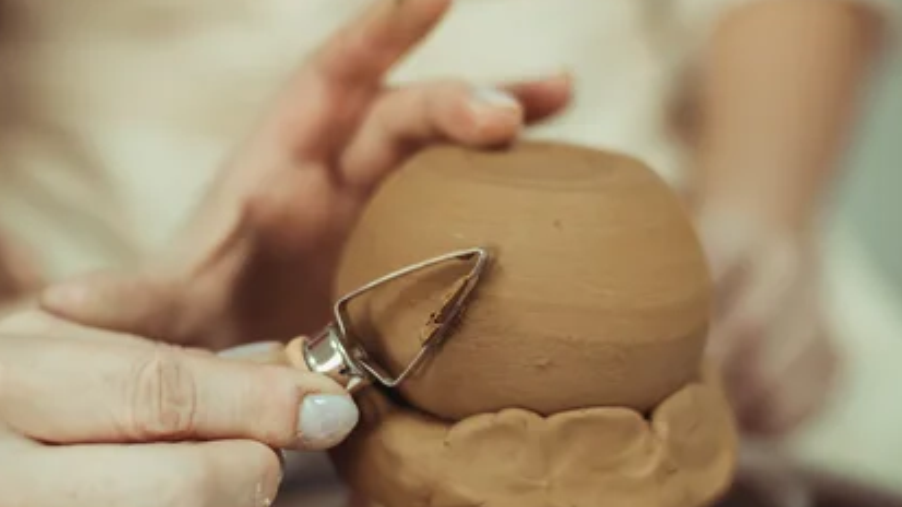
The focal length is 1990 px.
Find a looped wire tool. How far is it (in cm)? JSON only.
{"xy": [357, 357], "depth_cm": 47.2}
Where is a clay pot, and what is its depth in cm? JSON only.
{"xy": [542, 283], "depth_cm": 46.4}
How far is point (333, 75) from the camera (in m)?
0.55
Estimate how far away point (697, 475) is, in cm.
48.0
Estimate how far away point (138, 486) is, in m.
0.44
